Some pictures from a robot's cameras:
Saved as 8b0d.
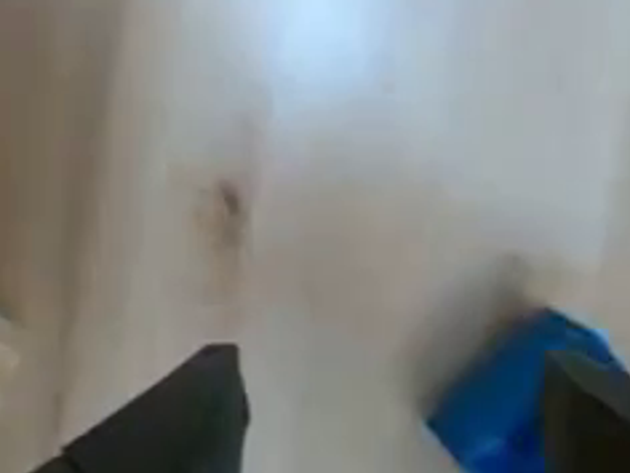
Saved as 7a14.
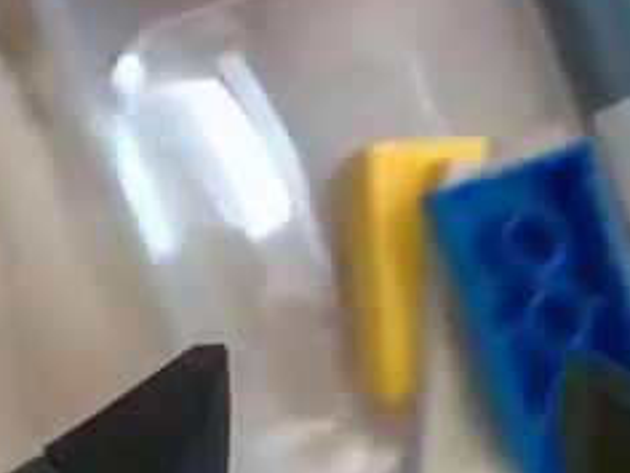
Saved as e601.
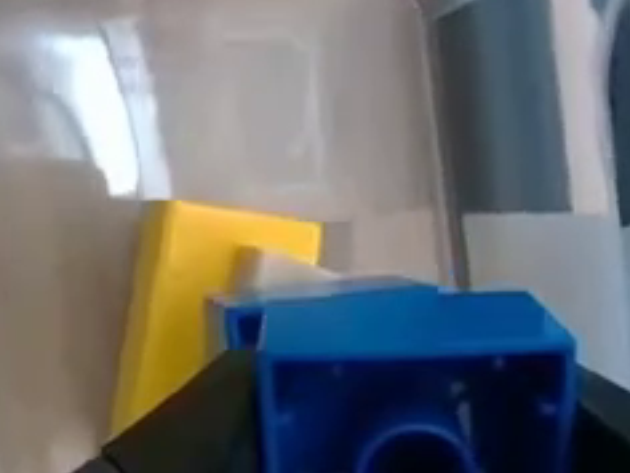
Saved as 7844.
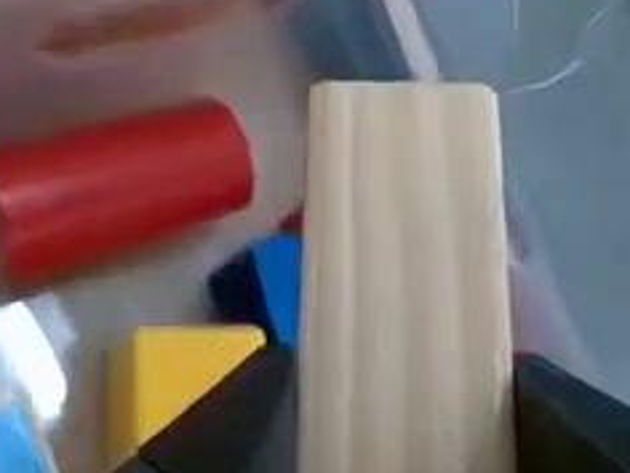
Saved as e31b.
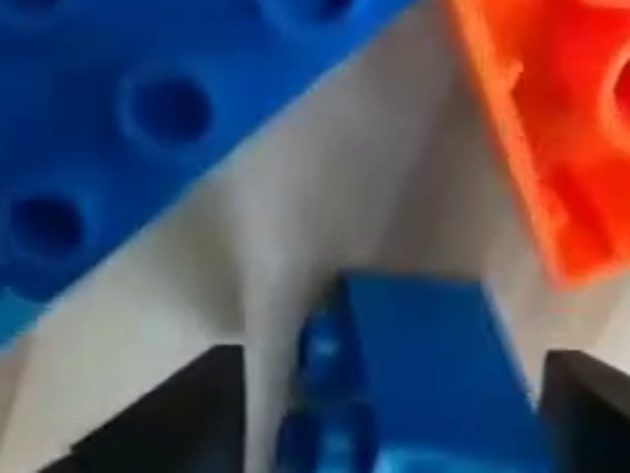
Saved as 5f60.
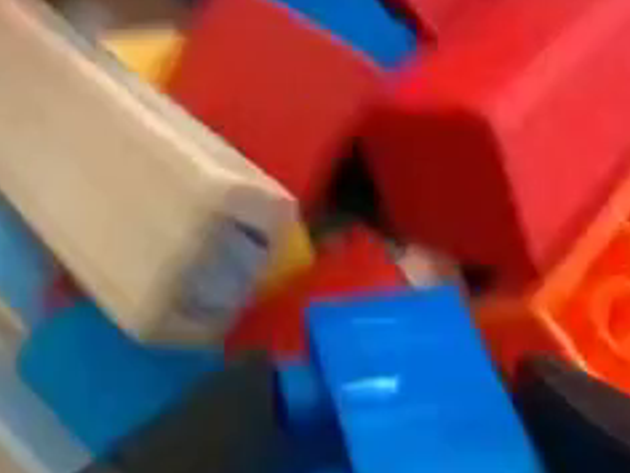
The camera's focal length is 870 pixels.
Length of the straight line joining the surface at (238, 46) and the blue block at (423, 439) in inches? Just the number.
2.9
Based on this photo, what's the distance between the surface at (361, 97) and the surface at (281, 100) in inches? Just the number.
0.5
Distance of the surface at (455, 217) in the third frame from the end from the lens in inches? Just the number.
4.1
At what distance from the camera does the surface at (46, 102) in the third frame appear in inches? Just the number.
7.0
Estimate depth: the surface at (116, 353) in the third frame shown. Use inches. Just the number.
7.2
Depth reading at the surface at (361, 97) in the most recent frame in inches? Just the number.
5.4
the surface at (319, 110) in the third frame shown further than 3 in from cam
yes
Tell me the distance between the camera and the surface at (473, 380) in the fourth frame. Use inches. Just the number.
3.7
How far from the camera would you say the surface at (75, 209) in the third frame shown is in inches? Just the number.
7.1
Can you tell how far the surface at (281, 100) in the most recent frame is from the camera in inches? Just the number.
5.4
